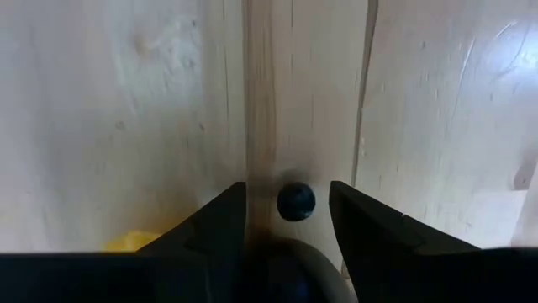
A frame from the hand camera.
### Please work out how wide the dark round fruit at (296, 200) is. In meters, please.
Just about 0.015 metres.

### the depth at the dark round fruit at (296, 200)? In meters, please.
About 0.108 metres.

